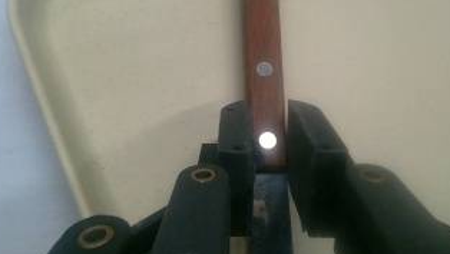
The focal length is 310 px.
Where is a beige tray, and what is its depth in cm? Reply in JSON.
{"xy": [397, 59], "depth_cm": 15.1}
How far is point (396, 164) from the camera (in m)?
0.128
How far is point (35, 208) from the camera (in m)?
0.095
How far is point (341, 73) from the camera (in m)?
0.140
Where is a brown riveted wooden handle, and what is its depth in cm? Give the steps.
Location: (262, 59)
Edges: (245, 62), (281, 60)
Span in pixels = sqrt((281 - 245)^2 + (62 - 60)^2) = 36 px
Physical span ≈ 1.2 cm
Depth = focal length * physical span / span in pixels = 310 * 1.2 / 36 = 10.3 cm
